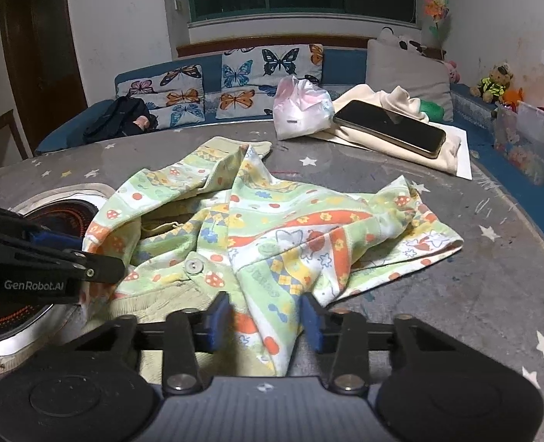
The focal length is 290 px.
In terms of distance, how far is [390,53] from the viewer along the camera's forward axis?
56.77 inches

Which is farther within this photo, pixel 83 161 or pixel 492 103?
pixel 492 103

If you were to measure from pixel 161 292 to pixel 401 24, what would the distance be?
2810 mm

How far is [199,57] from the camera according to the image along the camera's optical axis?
5.129ft

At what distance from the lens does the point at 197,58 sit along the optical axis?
1.550 metres

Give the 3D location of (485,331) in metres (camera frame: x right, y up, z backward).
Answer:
(0.151, -0.076, -0.148)

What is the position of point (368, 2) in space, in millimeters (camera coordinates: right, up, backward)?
(882, 1985, -1917)

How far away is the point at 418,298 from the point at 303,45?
5.584ft

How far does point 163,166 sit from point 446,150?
386 millimetres

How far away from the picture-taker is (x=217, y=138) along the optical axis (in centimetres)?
39.9

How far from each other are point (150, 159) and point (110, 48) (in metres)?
1.902

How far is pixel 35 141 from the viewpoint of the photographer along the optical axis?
198.2 centimetres

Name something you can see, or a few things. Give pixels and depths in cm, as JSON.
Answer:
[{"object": "phone", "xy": [388, 126], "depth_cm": 37.3}, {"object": "blue sofa", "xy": [212, 68], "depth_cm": 156.6}, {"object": "pink-white bag", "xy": [303, 111], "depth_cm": 37.8}]

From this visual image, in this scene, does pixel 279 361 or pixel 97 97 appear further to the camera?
pixel 97 97

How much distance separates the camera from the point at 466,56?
142.7 cm

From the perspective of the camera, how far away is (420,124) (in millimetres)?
367

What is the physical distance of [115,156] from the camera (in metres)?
0.422

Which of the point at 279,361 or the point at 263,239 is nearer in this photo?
the point at 279,361
